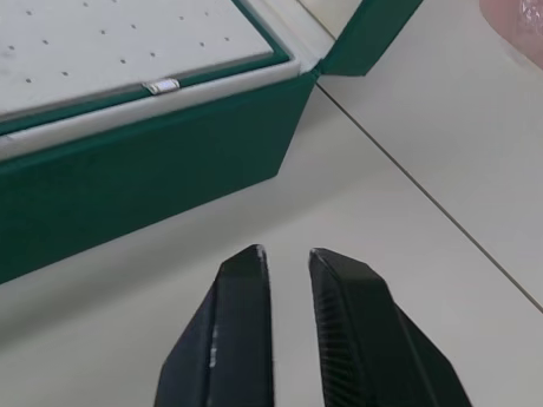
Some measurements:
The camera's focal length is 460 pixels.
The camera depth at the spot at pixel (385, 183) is 22.8 cm.
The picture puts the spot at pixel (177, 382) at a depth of 6.2 cm.
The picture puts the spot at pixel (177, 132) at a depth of 14.4 cm.
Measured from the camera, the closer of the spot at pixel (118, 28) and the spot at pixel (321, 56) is the spot at pixel (118, 28).
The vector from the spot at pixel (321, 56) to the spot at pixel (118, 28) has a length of 7.2 cm.
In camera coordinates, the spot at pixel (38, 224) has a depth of 14.0 cm.
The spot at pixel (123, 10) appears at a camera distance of 15.8 cm.
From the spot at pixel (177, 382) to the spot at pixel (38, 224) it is 10.0 cm.
